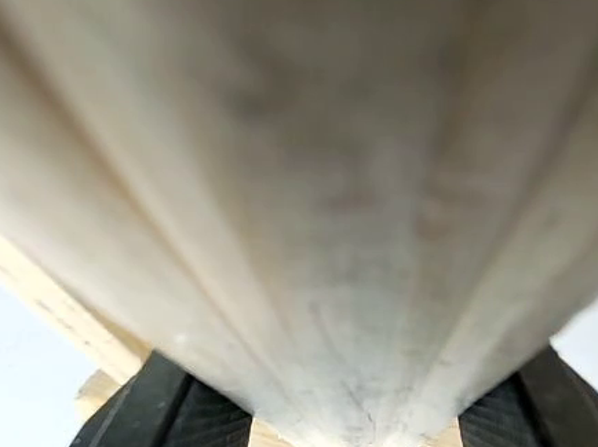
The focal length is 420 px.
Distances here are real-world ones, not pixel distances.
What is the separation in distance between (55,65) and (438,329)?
51mm

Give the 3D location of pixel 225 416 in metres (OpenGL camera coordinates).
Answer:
(-0.013, -0.034, -0.071)

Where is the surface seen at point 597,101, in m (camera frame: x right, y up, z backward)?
(0.026, 0.011, -0.036)

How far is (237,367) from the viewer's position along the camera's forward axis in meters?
0.06

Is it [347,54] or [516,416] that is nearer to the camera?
[347,54]

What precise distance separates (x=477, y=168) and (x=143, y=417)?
56mm

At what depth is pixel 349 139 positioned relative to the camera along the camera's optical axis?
0.127 ft

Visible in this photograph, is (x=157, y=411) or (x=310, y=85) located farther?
(x=157, y=411)

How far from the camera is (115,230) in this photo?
0.05 meters

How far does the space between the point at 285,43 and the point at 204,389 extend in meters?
0.05

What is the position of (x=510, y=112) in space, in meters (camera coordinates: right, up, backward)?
(0.018, 0.010, -0.036)

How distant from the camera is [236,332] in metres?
0.06

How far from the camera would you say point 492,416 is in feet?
0.21

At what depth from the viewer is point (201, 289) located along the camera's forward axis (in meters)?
0.05

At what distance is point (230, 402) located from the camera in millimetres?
74

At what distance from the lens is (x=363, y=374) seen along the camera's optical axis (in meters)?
0.06

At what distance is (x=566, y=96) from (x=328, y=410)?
5.9 centimetres

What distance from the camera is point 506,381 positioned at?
60mm

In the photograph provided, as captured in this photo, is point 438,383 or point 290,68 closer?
point 290,68

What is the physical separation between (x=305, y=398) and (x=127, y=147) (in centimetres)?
4.7

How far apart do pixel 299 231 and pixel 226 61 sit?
1.8 centimetres
